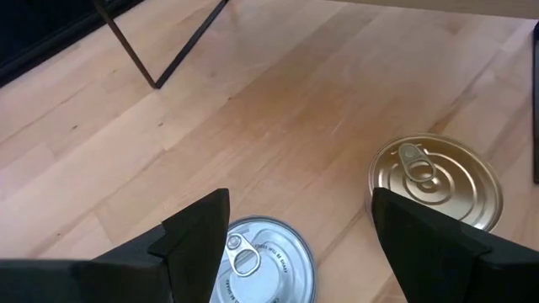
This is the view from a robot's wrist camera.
> need to line the fingers up with the silver tin at (258, 271), which way, left or right?
Left
> How far does the hand have to reach forward to get level with the silver tin at (258, 271) in metres?
0.074 m
> In the gripper's own coordinates, how far up or down is the silver tin at (258, 271) from its approach axis in metres?
0.105 m down
